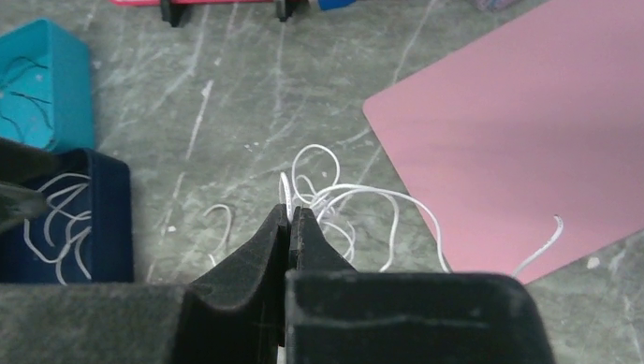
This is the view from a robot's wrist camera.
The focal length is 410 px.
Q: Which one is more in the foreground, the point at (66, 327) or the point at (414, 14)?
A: the point at (66, 327)
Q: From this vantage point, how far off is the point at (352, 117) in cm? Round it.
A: 42 cm
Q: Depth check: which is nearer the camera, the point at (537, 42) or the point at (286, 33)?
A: the point at (537, 42)
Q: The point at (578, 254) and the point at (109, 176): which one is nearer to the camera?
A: the point at (578, 254)
